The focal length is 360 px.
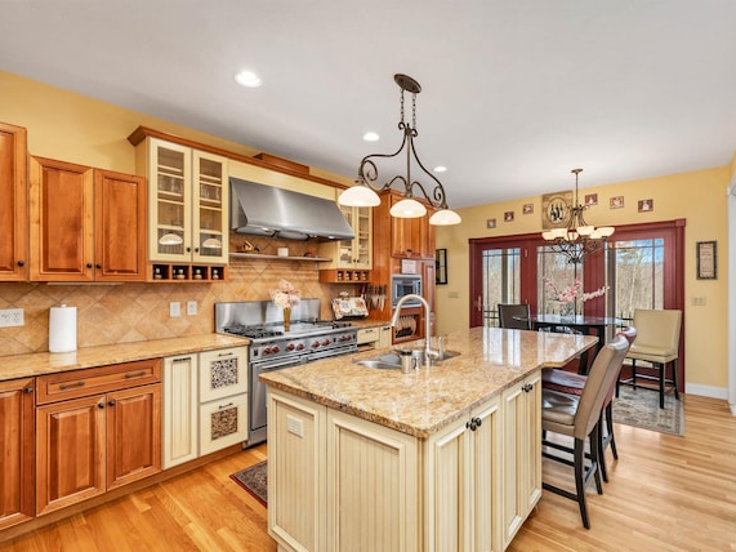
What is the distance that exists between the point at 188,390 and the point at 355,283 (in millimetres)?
2410

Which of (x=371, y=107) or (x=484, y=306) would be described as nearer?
(x=371, y=107)

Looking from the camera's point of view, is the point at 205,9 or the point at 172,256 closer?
the point at 205,9

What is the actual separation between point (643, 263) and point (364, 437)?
4.85 meters

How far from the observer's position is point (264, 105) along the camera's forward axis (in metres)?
2.79

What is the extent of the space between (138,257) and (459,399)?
8.17 feet

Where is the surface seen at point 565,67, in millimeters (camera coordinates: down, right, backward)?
(-1293, 1227, -2221)

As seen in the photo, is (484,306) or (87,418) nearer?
(87,418)

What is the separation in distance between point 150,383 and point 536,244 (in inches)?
201

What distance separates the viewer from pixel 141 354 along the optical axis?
248cm

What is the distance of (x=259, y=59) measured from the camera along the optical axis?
2230 millimetres

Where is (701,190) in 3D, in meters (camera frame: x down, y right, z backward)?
(-1.01, 3.93, -4.15)

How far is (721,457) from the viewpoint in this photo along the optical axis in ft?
9.05

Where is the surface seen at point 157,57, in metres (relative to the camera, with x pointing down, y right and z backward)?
(-1.32, -1.26, -2.23)

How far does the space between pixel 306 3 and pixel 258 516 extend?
2.81 m

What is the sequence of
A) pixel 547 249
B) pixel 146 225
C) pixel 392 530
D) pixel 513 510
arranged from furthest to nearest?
pixel 547 249 > pixel 146 225 > pixel 513 510 > pixel 392 530

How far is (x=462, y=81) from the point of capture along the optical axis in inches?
95.0

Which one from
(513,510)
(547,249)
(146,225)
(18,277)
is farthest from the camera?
(547,249)

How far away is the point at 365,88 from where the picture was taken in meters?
2.52

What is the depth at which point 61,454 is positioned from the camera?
2.15 metres

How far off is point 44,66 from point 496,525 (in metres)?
3.67

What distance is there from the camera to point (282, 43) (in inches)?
81.6

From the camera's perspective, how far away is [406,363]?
1928 mm
